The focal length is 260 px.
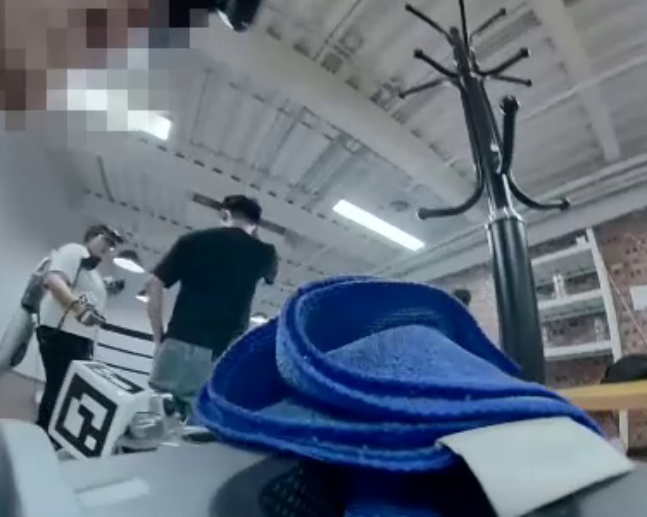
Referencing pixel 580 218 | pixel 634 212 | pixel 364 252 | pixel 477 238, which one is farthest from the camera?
pixel 364 252

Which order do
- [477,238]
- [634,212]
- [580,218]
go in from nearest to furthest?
[634,212] → [580,218] → [477,238]

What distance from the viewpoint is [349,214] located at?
2.601 m

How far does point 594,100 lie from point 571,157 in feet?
2.950

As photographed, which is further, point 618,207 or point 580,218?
point 580,218

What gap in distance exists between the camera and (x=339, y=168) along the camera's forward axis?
284.1cm

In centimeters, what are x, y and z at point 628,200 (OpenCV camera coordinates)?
(279.9, -68.5, 139.1)

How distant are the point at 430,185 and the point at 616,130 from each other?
189.6 centimetres

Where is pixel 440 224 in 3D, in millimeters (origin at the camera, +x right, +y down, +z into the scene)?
(1582, -497, 3343)

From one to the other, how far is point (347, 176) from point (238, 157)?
1.221 m

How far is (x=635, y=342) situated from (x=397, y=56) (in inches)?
118.54

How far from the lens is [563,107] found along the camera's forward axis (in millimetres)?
1441

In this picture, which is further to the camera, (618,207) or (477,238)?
(477,238)

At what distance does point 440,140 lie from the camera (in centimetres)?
219.4

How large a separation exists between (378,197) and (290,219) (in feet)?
3.920

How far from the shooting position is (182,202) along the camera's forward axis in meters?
3.965

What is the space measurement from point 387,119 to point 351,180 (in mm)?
969

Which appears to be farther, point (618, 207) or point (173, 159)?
point (173, 159)

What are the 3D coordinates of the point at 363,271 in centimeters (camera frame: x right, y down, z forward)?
(70.1, 22.8, 468.7)

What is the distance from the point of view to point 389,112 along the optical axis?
2.099 metres

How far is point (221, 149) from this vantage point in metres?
2.846

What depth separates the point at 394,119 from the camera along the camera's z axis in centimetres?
210.8

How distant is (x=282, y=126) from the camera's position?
97.12 inches
